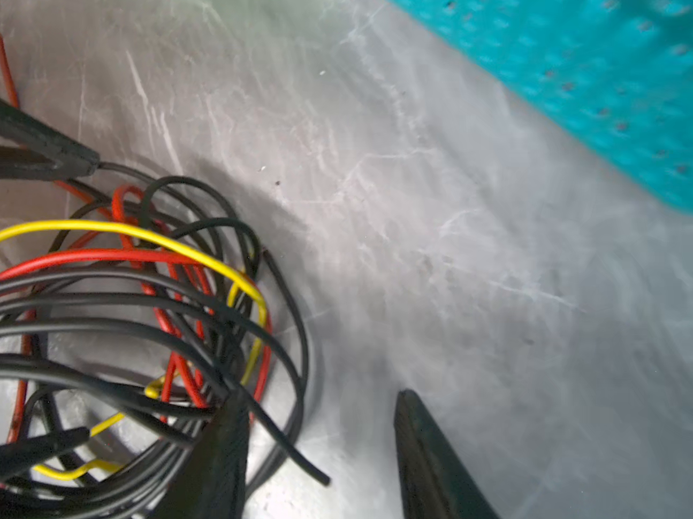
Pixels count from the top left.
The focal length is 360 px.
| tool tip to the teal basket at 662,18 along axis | 3cm |
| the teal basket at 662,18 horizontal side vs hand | right |
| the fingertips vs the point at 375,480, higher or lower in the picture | higher |
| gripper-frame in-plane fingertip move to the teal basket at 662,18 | 7cm to the right; 9cm up |
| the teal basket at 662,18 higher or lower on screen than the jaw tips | higher |
